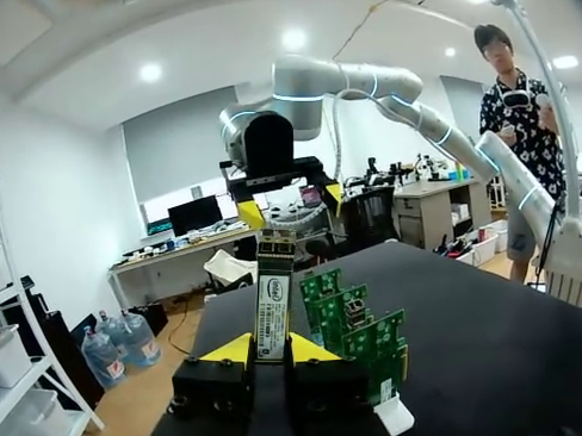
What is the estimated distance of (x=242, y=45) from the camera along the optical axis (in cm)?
205.2

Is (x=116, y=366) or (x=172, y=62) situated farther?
(x=172, y=62)

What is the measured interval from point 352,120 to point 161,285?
351.7 cm

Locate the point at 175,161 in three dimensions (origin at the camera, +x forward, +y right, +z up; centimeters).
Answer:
(302.9, -150.5, 78.2)

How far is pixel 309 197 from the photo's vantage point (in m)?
2.926

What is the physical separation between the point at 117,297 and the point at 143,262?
0.594 metres

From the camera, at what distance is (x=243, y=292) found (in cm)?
74.5

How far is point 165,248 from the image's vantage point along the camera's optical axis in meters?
2.444

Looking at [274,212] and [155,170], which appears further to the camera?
[155,170]

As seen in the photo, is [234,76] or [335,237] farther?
[234,76]

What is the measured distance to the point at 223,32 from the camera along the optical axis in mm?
1720

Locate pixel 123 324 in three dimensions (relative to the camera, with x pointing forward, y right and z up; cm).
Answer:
(149.7, -129.2, -80.9)

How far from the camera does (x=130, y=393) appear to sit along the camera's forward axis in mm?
1135

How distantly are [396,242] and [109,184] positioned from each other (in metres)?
3.289

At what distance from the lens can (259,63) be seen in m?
2.536

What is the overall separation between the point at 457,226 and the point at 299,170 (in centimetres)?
237.9

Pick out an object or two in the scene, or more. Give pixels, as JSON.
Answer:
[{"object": "module", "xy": [273, 300]}]

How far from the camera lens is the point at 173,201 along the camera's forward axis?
10.289ft
